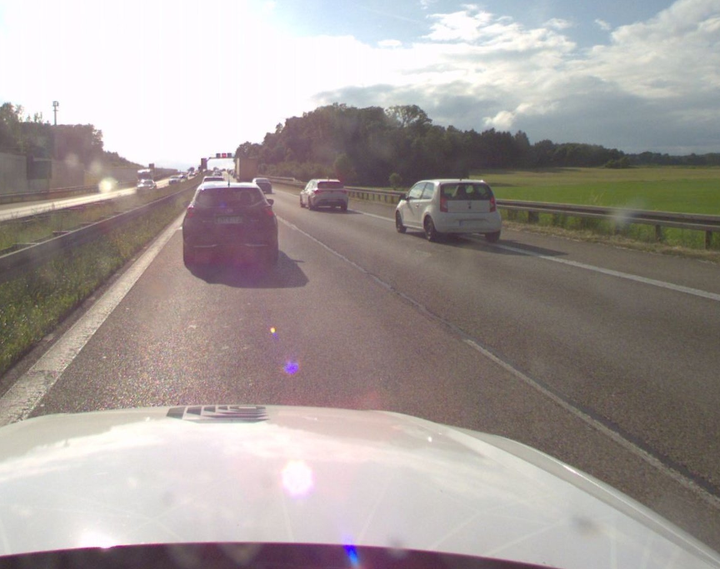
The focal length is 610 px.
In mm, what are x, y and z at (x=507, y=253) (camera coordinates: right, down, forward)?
(2727, -665, 13032)

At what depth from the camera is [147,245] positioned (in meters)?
13.4

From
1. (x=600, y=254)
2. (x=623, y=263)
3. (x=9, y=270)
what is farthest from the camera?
(x=600, y=254)

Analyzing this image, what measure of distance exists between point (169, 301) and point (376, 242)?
7.80 m

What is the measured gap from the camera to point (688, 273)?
1074 cm

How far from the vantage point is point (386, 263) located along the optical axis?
36.4ft

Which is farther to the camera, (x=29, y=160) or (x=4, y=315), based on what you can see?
(x=29, y=160)

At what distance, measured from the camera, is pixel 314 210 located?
27977 millimetres

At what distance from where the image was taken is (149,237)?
1447 centimetres

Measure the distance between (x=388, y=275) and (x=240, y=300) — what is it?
2964 millimetres

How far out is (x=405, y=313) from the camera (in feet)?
23.3

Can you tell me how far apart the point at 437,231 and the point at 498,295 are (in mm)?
6510

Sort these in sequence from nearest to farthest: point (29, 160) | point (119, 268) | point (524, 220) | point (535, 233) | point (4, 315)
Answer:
point (4, 315) → point (119, 268) → point (535, 233) → point (524, 220) → point (29, 160)

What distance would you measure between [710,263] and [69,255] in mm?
10645

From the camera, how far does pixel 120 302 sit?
23.3ft

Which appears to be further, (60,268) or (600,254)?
(600,254)

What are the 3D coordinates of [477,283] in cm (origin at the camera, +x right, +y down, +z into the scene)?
(154, -5, 932)

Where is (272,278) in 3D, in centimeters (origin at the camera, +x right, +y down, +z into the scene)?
(-151, -8, 1037)

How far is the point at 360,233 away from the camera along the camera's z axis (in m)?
16.7

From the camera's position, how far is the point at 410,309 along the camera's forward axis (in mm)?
7405

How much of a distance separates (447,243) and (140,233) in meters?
7.23

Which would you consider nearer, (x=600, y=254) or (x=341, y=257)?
(x=341, y=257)

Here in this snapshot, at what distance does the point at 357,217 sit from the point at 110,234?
13358mm
